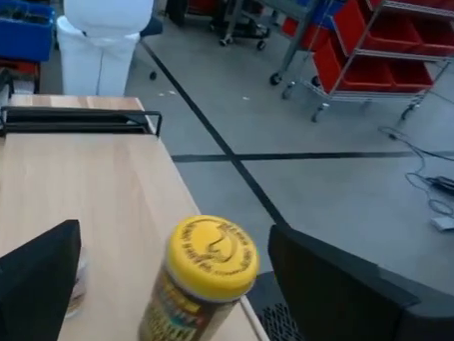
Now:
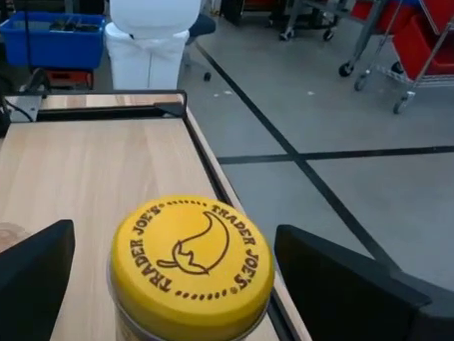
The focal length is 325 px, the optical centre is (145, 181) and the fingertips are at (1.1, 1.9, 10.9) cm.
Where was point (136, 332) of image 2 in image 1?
[187, 295]
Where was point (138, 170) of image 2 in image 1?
[126, 180]
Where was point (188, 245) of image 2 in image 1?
[215, 246]
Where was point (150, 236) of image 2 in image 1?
[195, 241]
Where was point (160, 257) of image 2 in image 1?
[202, 253]
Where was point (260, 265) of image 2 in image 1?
[252, 256]
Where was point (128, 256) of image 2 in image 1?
[182, 253]
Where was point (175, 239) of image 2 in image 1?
[208, 243]
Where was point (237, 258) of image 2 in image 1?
[240, 253]
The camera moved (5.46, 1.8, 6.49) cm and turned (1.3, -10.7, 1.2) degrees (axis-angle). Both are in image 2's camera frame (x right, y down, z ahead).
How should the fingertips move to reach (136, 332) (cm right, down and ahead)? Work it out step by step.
Same point in image 1: (187, 295)
Lens distortion: small
Without the rotation = (187, 295) rotated by (-1.3, 10.7, -1.2) degrees = (254, 307)
Shift in x = 254 - 136 = 118 px
Pixels from centre = 254 - 145 = 109 px
Depth = (focal length * move right - pixels from centre * move ahead) / shift = (325 * 5.46 - 109 * 6.49) / 118 = (1774.5 - 707.41) / 118 = 1067.09 / 118 = 9.0 cm
Right of the camera = (x - centre x) * depth / focal length = (136 - 145) * 9.0 / 325 = -0.2 cm
Down from the camera = (y - centre y) * depth / focal length = (332 - 181) * 9.0 / 325 = 4.2 cm
Offset = (right, down, depth) - fingertips = (-0.2, 4.2, 9.0) - (1.1, 1.9, 10.9) = (-1.3, 2.3, -1.9) cm
Between the fingers? maybe
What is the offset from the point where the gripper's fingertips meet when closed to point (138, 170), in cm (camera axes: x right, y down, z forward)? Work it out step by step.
Same point in image 1: (126, 180)
Lens distortion: small
Without the rotation = (126, 180) rotated by (-1.3, 10.7, -1.2) degrees = (187, 187)
Shift in x = 187 - 138 = 49 px
Pixels from centre = 187 - 145 = 42 px
Depth = (focal length * move right - pixels from centre * move ahead) / shift = (325 * 5.46 - 42 * 6.49) / 49 = (1774.5 - 272.58) / 49 = 1501.92 / 49 = 30.7 cm
Right of the camera = (x - centre x) * depth / focal length = (138 - 145) * 30.7 / 325 = -0.7 cm
Down from the camera = (y - centre y) * depth / focal length = (170 - 181) * 30.7 / 325 = -1.0 cm
Offset = (right, down, depth) - fingertips = (-0.7, -1.0, 30.7) - (1.1, 1.9, 10.9) = (-1.8, -2.9, 19.8) cm
Between the fingers? no
